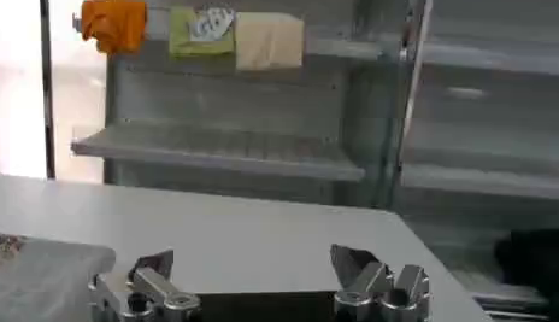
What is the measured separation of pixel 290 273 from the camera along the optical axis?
457mm

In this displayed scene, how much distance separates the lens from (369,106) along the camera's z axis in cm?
130.0

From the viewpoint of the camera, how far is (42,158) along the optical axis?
181.6 cm

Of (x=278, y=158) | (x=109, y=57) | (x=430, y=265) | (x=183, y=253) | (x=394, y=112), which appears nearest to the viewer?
(x=183, y=253)

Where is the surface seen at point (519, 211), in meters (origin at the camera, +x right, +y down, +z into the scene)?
(0.965, 0.206, 1.680)

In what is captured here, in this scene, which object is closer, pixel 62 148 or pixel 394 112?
pixel 394 112

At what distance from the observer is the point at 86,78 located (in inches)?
67.53

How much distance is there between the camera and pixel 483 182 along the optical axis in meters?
1.30

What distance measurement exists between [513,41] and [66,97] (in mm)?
1850

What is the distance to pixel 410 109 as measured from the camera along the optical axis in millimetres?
1104

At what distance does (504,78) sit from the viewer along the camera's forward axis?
1.59 metres

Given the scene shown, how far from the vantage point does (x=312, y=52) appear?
116.8 cm

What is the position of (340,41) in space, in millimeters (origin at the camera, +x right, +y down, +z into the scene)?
(172, -342, 1178)

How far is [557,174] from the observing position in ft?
4.89

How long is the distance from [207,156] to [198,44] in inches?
12.90

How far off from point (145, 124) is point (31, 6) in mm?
798

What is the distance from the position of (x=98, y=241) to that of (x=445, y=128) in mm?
1460

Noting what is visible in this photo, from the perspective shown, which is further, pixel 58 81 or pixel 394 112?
pixel 58 81

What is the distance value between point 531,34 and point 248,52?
3.714 ft

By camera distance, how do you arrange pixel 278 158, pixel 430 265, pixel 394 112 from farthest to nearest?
pixel 278 158, pixel 394 112, pixel 430 265

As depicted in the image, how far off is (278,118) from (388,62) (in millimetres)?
533

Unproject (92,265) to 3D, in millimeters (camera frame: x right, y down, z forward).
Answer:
(-197, 110, 400)

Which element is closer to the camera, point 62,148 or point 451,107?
point 451,107
